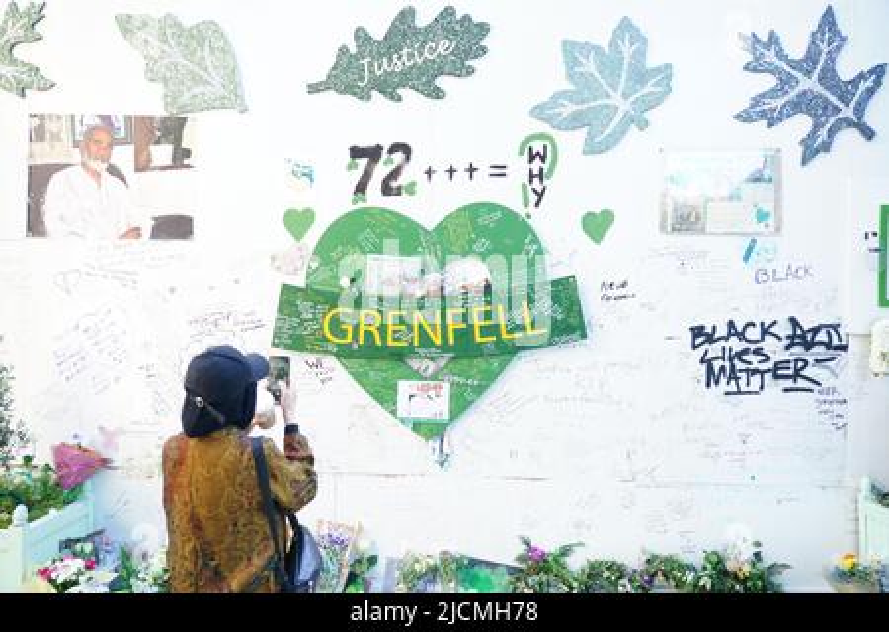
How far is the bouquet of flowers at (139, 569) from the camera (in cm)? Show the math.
Opposite edges: (110, 584), (168, 584)
Real size ≈ 29.8 cm
Size in pixels = 168 - 110 = 58 px
Focal length ≈ 850 px
Depth = focal length × real size / size in pixels = 850 × 29.8 / 58 = 436.7 cm
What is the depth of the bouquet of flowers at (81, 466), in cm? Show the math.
Opposite edges: (52, 460), (110, 460)
Real size ≈ 30.5 cm
Size in pixels = 110 - 52 = 58 px
Depth = focal length × real size / size in pixels = 850 × 30.5 / 58 = 447.0 cm
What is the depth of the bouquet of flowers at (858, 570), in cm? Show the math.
Opposite edges: (829, 571), (882, 571)
Real size ≈ 26.9 cm
Size in pixels = 882 - 829 = 53 px
Depth = focal length × real size / size in pixels = 850 × 26.9 / 53 = 431.4 cm
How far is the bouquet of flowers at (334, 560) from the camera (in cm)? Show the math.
Opposite edges: (339, 522), (326, 591)
Real size ≈ 37.1 cm
Size in pixels = √((339 - 326)² + (591 - 522)²) = 70 px
Depth = focal length × real size / size in pixels = 850 × 37.1 / 70 = 450.5 cm
